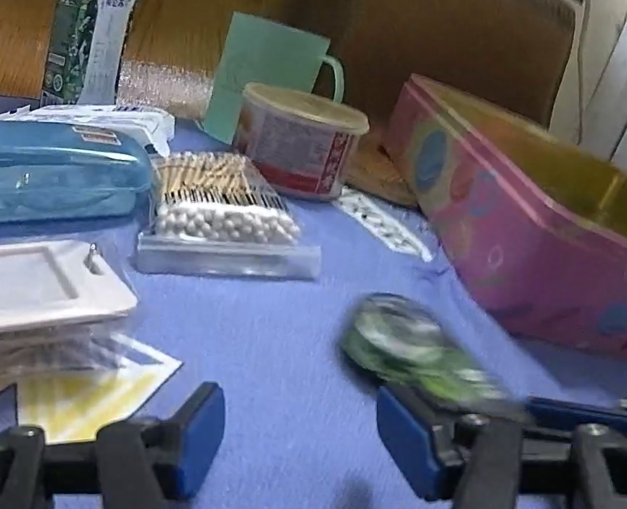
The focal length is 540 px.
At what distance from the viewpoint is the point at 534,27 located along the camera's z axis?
0.546m

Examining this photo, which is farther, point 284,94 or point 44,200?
point 284,94

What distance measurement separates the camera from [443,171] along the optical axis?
366 millimetres

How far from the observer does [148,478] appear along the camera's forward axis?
0.253 feet

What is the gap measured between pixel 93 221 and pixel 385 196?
0.221 meters

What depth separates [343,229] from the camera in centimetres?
31.7

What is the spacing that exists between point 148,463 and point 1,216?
0.171 m

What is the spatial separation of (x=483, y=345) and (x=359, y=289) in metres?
0.067

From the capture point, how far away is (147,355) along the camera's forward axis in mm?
180

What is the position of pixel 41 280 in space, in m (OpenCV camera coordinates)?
(-0.089, 0.008, 0.161)

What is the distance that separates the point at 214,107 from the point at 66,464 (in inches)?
13.88

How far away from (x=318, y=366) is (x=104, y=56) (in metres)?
0.266

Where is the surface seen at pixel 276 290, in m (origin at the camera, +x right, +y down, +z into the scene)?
(-0.016, 0.016, 0.242)

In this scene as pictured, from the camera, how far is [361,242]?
0.310 m

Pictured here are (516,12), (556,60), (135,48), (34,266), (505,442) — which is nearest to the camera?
(505,442)

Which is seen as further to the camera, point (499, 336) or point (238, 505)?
point (499, 336)

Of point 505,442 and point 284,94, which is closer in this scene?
point 505,442

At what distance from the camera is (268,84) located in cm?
39.2

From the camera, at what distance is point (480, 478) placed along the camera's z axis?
76mm

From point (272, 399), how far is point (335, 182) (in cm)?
19.6

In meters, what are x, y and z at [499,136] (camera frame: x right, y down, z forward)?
(0.196, -0.126, 0.542)

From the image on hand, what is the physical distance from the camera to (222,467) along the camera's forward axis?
0.150 metres

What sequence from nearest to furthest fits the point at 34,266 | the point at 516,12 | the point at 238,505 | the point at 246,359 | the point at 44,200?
the point at 238,505, the point at 34,266, the point at 246,359, the point at 44,200, the point at 516,12
